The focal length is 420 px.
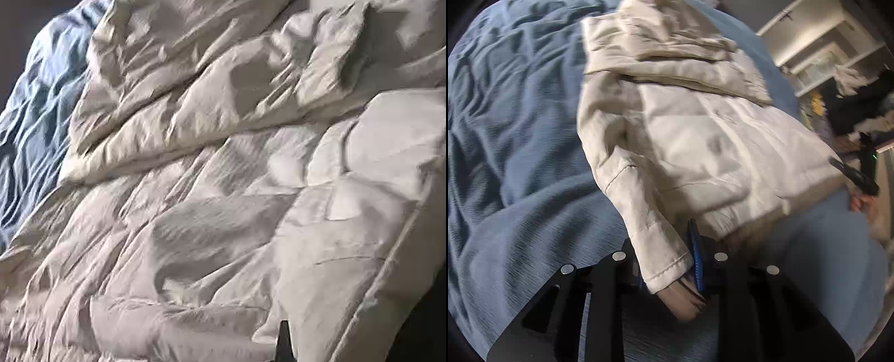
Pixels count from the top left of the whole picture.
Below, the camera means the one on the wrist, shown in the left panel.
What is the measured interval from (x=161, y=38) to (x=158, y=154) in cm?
16.2

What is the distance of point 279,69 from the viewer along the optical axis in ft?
1.226

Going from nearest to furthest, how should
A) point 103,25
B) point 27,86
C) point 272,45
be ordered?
1. point 272,45
2. point 103,25
3. point 27,86

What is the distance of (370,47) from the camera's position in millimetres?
325

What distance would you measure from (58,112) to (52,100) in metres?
0.107

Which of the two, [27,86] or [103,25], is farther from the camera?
[27,86]

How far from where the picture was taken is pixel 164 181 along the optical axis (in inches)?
16.37

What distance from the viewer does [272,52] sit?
38.6 cm

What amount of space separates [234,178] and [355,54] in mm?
141

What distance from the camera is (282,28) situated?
401 millimetres

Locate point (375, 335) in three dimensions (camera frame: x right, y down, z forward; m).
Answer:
(0.036, 0.038, 0.092)

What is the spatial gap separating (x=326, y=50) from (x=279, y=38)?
0.065 metres

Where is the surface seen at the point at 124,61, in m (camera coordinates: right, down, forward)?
(-0.132, -0.154, 0.519)

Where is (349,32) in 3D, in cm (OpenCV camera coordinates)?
(10.1, -13.0, 33.1)

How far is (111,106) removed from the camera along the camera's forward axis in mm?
514

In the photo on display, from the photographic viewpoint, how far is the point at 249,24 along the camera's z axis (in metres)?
0.437

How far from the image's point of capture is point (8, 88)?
2.067 m

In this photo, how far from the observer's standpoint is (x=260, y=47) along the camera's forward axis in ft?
1.301

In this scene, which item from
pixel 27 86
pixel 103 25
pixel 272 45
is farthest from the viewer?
pixel 27 86

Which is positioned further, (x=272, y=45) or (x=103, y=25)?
(x=103, y=25)

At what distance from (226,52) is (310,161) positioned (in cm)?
18.6

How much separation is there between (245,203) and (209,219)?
2.7 cm
